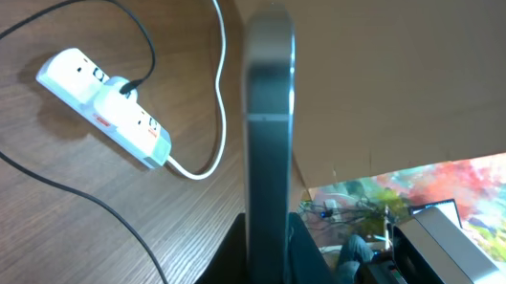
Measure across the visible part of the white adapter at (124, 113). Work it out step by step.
True size ≈ 20.4 cm
Endpoints: (53, 57), (169, 149)
Size in the image = √((169 - 53)² + (149 - 57)²) = 148 px
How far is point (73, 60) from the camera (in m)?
0.390
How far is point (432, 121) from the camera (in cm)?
84.2
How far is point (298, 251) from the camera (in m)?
0.068
